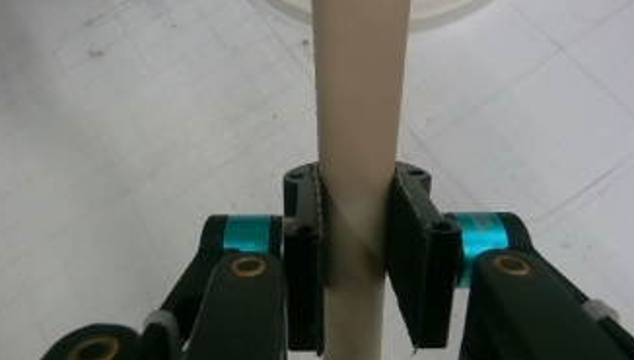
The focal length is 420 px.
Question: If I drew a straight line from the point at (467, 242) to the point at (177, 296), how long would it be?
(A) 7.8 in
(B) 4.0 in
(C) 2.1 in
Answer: C

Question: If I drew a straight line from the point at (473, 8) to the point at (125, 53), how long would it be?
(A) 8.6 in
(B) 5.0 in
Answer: A

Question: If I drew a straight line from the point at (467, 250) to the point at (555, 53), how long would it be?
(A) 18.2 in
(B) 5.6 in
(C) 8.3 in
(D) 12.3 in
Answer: C

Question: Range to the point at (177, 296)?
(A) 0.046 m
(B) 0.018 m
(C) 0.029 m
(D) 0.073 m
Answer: D

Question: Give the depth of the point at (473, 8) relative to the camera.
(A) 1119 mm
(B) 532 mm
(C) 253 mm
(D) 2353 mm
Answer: C

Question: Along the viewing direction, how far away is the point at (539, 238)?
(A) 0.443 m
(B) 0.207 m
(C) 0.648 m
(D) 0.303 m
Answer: B

